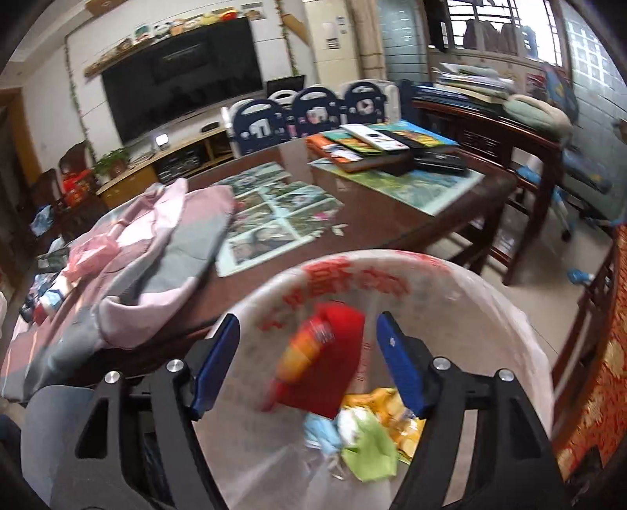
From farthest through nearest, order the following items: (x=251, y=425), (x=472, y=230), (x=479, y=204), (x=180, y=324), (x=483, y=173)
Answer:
1. (x=472, y=230)
2. (x=483, y=173)
3. (x=479, y=204)
4. (x=180, y=324)
5. (x=251, y=425)

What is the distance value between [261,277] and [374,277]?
11.5 centimetres

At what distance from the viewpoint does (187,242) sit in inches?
12.57

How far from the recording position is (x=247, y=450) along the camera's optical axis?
169 mm

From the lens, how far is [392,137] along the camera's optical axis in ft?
1.332

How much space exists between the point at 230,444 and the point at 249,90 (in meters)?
2.778

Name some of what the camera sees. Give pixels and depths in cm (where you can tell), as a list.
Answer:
- red wrapper (326, 365)
- bin bag (462, 297): 18.1 cm
- tabletop (392, 224): 27.9 cm

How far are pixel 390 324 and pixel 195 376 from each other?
8.1 cm

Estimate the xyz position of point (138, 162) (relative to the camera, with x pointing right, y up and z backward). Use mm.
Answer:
(-1627, 870, -1736)

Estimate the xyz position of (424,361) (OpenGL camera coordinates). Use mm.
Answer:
(41, -38, -73)

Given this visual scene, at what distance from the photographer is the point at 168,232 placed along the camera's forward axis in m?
0.342

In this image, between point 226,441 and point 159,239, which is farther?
point 159,239

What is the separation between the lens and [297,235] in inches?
11.58

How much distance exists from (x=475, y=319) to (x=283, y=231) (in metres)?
0.240

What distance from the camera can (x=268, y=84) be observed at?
2048mm

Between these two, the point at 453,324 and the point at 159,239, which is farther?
the point at 159,239

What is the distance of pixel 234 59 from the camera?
179.8cm

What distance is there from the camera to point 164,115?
1844 millimetres
